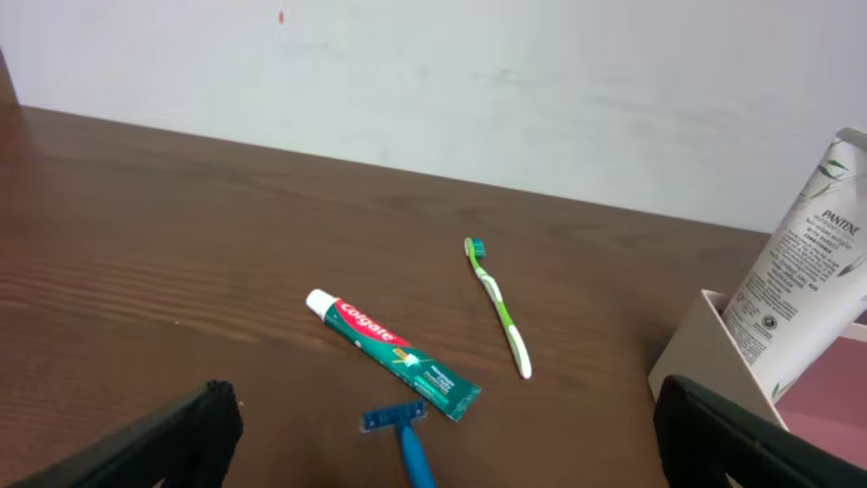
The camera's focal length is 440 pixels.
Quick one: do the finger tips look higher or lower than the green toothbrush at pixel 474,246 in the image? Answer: lower
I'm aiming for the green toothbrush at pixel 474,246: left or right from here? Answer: right
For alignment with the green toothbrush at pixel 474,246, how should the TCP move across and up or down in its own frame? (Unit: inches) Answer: 1.5 in to the right, 5.0 in down
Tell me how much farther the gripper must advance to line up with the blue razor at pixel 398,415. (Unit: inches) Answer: 5.2 in
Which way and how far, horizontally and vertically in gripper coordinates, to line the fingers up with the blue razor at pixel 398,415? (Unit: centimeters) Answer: 2.4 cm to the left, 14.9 cm down
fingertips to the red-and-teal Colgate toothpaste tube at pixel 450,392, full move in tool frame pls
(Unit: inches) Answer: 0.3 in to the right, 5.7 in down, 5.8 in forward
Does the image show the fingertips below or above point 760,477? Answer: above
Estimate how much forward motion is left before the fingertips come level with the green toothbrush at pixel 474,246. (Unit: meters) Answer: 0.336 m
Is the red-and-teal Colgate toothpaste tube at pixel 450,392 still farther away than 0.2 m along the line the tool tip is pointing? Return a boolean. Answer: false
